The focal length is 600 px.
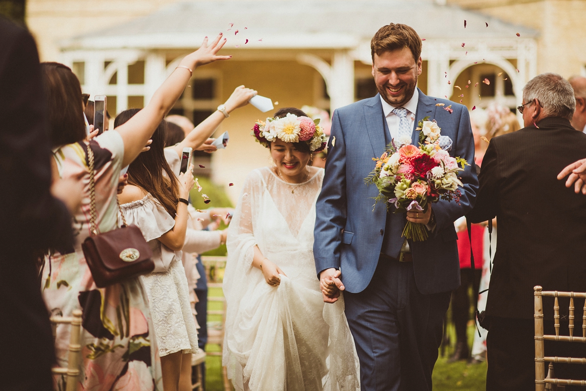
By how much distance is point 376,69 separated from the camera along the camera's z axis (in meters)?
3.68

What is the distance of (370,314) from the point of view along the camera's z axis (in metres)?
3.62

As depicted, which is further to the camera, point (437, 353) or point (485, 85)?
point (485, 85)

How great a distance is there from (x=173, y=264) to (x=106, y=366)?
136 cm

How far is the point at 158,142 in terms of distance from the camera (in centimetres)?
384

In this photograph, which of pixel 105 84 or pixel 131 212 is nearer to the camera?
pixel 131 212

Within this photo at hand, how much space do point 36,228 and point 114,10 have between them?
1816 centimetres

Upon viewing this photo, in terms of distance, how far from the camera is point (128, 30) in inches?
658

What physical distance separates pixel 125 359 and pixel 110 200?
69cm

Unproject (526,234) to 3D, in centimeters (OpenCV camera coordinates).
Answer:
(143, 24, 368)

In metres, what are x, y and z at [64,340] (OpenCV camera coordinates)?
(-0.98, 0.62, 2.58)

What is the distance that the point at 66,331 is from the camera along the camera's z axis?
101 inches

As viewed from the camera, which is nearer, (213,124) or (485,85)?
(213,124)

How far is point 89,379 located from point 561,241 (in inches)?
108

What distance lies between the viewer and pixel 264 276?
414 cm

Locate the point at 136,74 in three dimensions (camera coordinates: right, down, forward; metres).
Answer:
(-5.06, -3.93, 19.47)

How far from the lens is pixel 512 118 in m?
6.35

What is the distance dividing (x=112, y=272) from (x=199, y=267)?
3.31 m

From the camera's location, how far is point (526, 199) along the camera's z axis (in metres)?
3.68

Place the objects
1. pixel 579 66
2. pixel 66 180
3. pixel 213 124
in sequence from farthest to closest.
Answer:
pixel 579 66
pixel 213 124
pixel 66 180

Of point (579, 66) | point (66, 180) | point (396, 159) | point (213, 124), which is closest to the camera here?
point (66, 180)

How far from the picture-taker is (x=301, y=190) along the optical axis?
4379mm

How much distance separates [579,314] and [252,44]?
512 inches
